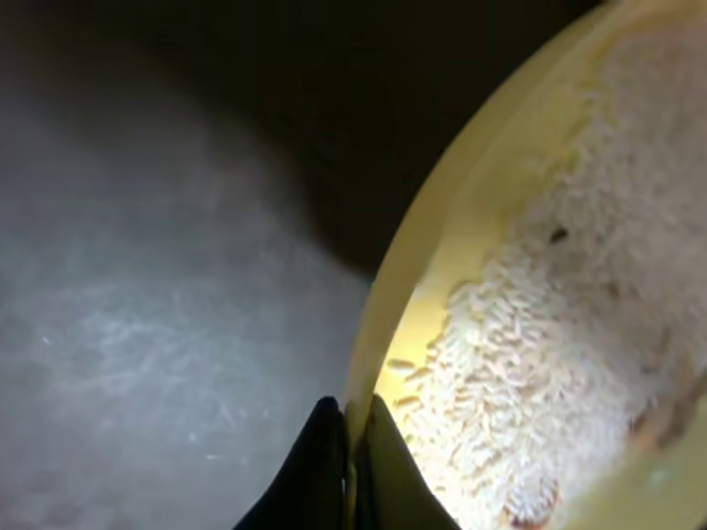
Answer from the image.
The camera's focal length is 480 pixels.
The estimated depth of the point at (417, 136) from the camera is 0.194 m.
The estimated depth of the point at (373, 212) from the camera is 0.197 m.
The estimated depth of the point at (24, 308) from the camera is 0.157 m.
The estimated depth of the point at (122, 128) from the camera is 0.153 m.
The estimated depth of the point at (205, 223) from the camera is 0.172 m.
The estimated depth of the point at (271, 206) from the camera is 0.180 m.
